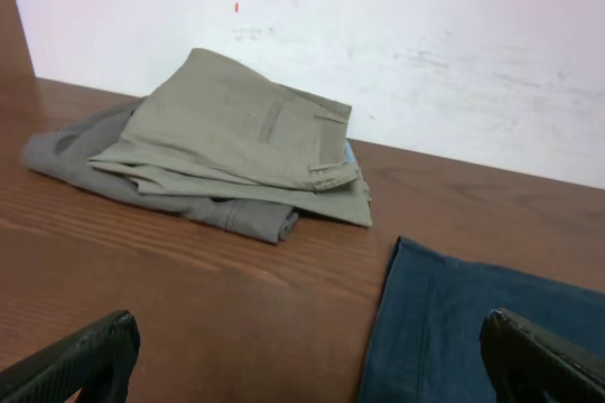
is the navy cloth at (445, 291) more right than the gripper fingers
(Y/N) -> Y
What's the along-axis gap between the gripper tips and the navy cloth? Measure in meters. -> About 0.192 m
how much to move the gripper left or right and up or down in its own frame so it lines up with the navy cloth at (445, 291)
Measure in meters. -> Right by 0.123 m, then down by 0.147 m
